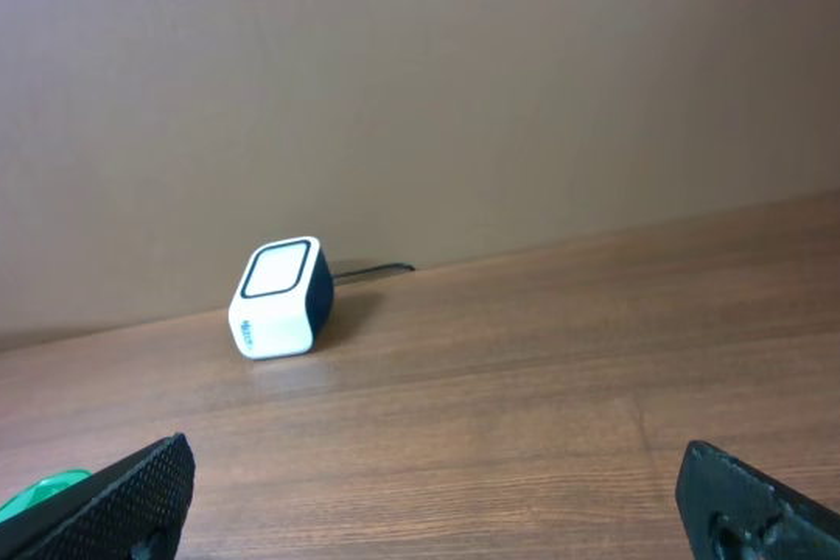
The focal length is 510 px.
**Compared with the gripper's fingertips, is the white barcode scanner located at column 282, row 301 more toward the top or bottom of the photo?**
top

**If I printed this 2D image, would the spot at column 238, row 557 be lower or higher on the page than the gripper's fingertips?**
lower

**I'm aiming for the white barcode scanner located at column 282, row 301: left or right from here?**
left

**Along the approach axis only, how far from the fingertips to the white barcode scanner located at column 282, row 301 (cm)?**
around 38.2 cm

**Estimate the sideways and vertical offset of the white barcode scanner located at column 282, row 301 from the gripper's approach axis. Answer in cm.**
15.8 cm left; 16.2 cm down

